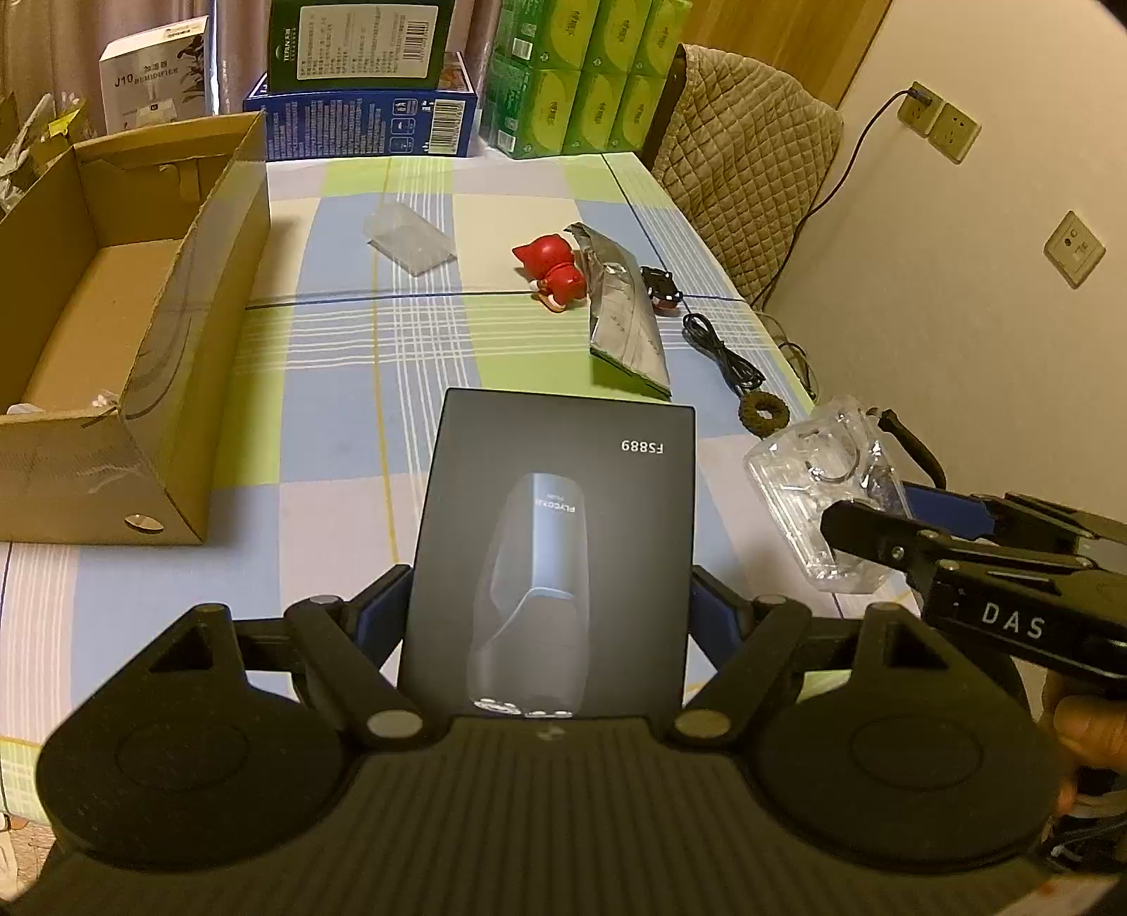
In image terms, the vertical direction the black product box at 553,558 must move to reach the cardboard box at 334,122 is up.
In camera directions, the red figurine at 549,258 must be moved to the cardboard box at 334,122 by 25 cm to the left, 21 cm up and 5 cm forward.
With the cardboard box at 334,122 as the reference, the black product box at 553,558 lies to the right in the picture.
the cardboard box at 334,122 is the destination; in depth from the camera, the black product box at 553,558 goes farther
